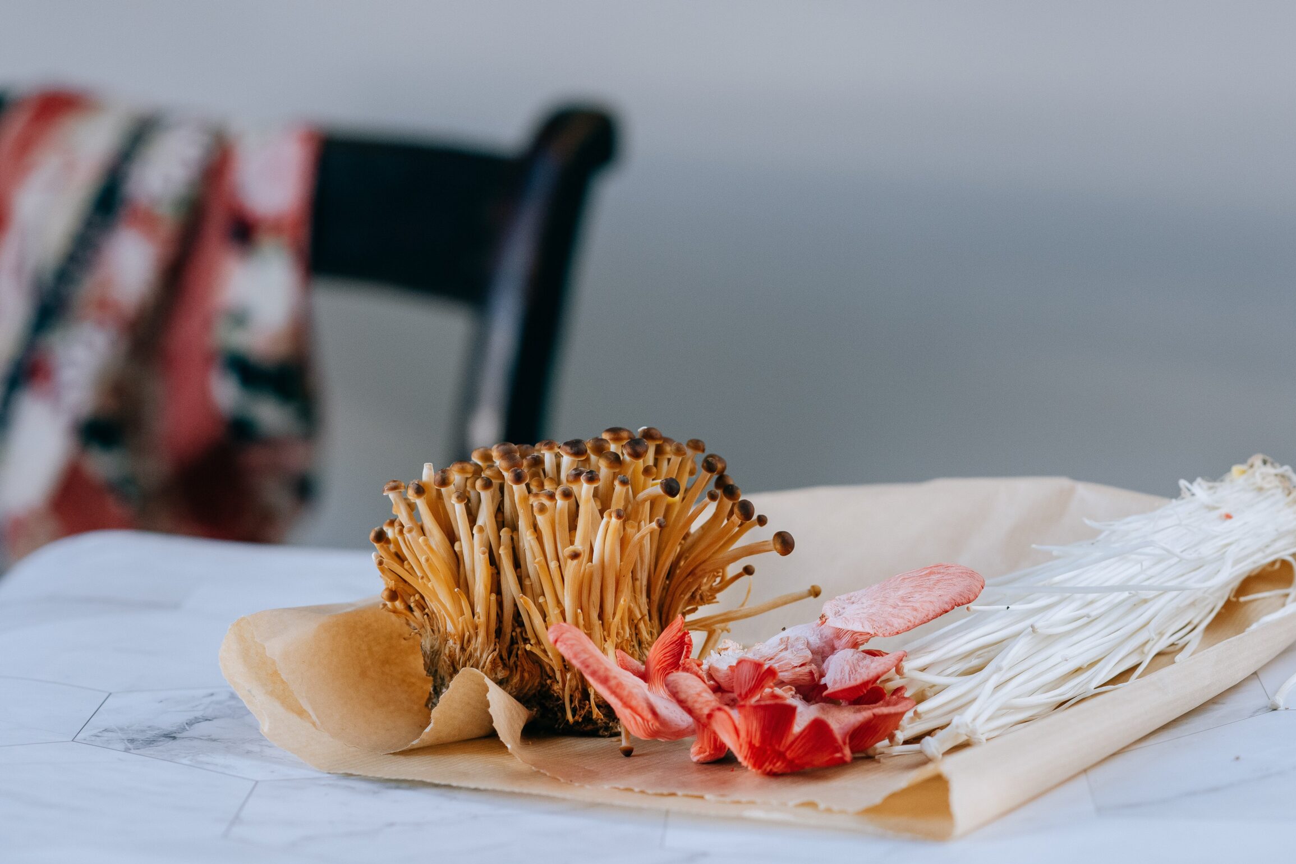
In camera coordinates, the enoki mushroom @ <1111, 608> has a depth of 51.0 centimeters.
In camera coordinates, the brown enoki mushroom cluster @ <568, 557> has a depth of 46.0 centimeters.
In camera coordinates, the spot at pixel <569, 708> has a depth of 47.0 centimeters.
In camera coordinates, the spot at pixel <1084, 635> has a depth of 50.1 centimeters.
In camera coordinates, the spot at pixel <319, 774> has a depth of 44.8 centimeters.
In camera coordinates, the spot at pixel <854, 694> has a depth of 44.6 centimeters.
